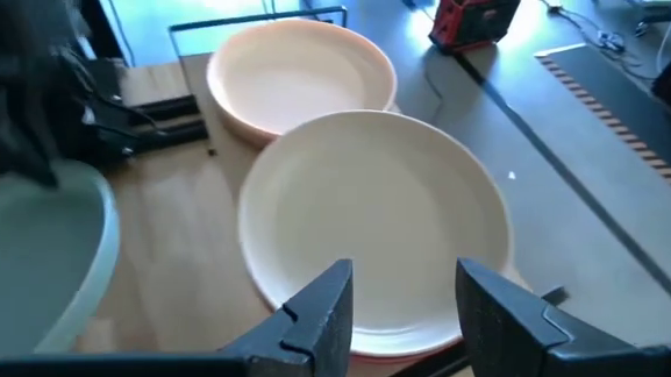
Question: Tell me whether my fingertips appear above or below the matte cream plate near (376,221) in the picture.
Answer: below

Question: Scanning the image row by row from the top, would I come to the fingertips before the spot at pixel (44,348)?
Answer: yes

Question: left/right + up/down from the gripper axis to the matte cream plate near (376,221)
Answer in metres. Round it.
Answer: left 0.01 m, down 0.06 m

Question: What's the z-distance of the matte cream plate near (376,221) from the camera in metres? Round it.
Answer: 0.30 m

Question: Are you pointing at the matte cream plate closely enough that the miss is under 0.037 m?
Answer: no

